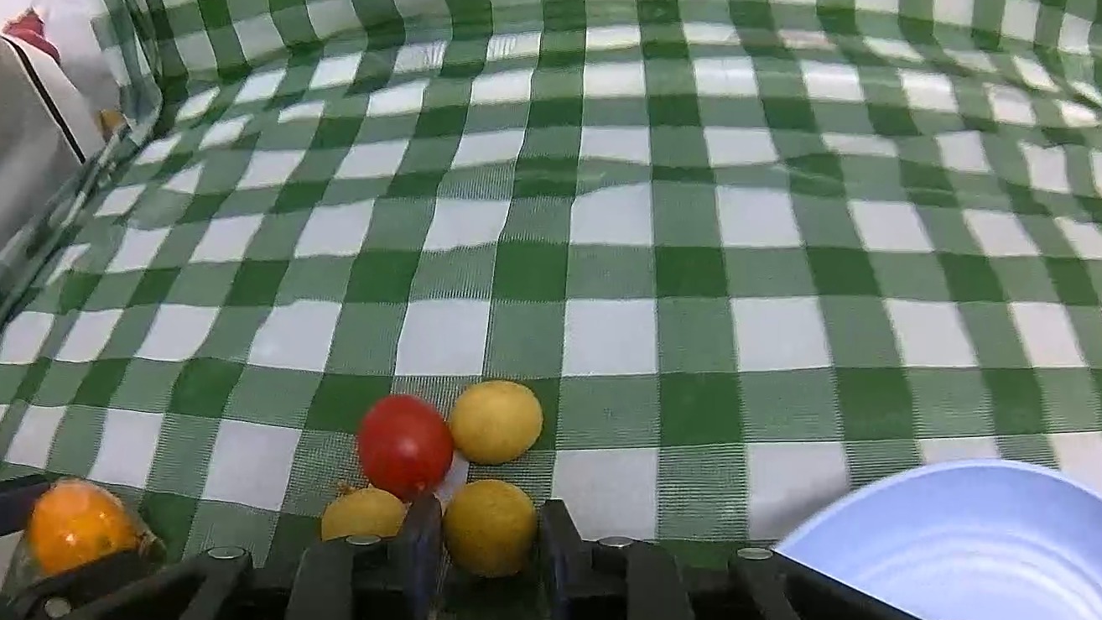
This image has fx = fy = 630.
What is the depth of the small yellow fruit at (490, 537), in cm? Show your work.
Actual size ≈ 2.4 cm
Opposite edges: (490, 479), (490, 578)
Apparent size = 578 - 479 = 99 px
Distance = focal length * actual size / apparent size = 630 * 2.4 / 99 = 15.3 cm
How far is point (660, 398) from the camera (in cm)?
20.5
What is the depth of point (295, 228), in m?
0.29
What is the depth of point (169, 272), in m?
0.29
